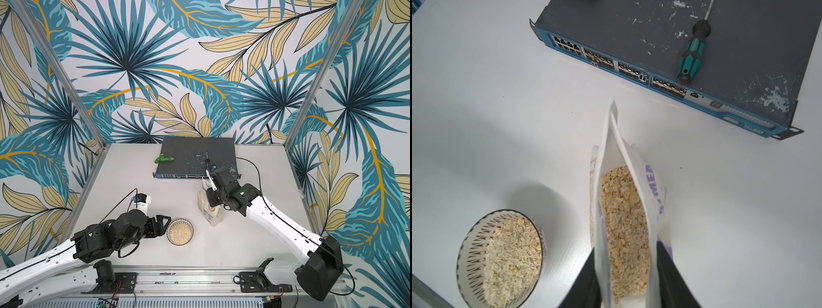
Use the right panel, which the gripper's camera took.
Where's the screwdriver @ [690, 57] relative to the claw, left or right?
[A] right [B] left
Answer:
[A] right
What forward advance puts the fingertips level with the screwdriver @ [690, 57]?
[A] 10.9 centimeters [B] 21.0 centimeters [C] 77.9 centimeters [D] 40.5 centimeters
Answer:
[B] 21.0 centimeters
